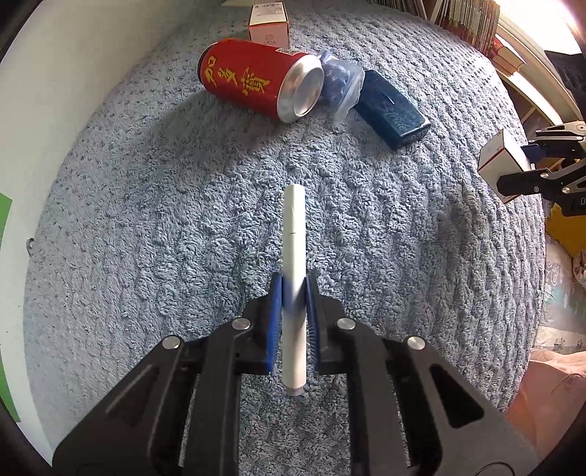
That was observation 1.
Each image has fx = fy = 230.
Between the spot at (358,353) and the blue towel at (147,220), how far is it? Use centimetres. 18.3 cm
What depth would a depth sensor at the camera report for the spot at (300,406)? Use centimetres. 12.7 cm
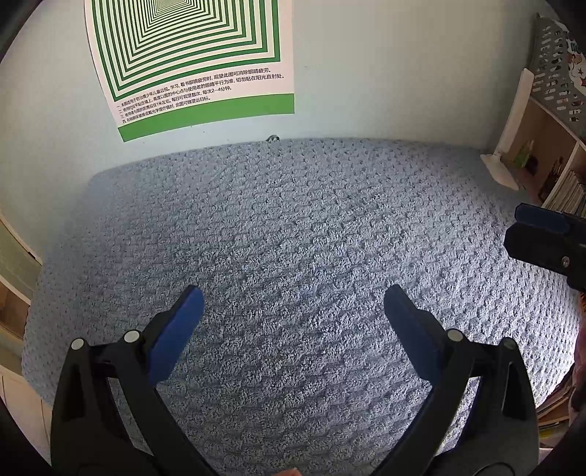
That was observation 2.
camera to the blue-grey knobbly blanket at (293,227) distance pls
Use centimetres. 30.3 cm
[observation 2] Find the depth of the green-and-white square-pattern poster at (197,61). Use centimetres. 34.3 cm
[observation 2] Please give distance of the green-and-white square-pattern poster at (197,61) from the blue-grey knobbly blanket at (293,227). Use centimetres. 40.6 cm
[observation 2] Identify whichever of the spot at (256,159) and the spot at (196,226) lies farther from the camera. the spot at (256,159)
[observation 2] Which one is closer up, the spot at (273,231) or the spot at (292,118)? the spot at (273,231)
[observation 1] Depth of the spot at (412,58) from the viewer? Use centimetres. 21.5 cm
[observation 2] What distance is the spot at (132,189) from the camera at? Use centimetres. 42.0 cm
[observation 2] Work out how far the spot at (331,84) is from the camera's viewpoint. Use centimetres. 41.2 cm
